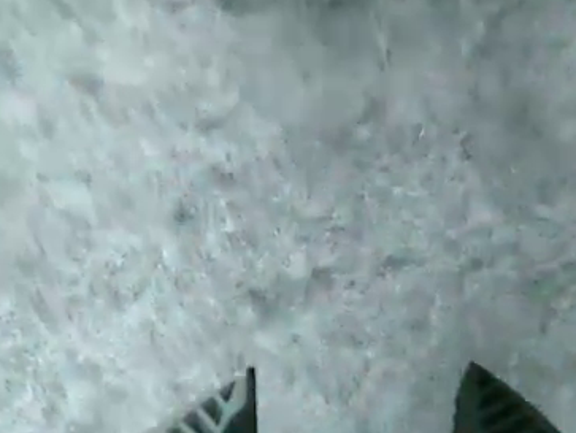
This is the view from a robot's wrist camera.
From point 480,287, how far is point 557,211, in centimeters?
3.0 centimetres
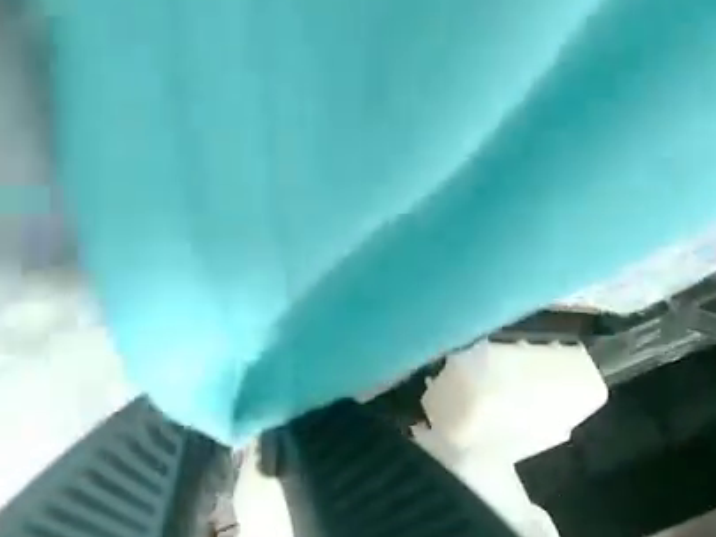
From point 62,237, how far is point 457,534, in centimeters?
5.8 centimetres
